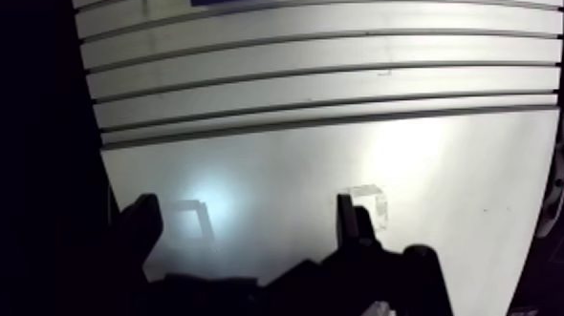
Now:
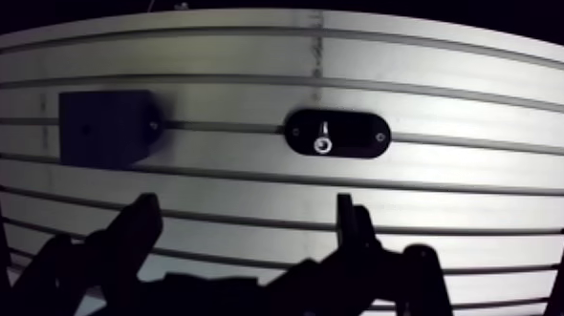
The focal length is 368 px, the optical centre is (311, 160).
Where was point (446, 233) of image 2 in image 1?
[479, 34]
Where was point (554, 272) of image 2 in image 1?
[558, 69]
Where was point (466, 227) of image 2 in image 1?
[492, 29]
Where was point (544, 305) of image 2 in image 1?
[555, 96]
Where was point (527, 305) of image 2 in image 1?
[541, 95]
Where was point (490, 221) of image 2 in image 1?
[507, 25]
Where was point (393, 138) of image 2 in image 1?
out of view
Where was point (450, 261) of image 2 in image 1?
[485, 54]
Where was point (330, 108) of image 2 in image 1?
out of view
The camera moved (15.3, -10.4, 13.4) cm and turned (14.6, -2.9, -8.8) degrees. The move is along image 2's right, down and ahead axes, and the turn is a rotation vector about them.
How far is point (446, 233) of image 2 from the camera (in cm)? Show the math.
Same point in image 1: (479, 34)
Lens distortion: too large to triangulate
Depth by eye ≈ 38.6 cm
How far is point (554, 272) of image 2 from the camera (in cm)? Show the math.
Same point in image 1: (558, 69)
Lens distortion: too large to triangulate
Depth by eye ≈ 38.5 cm
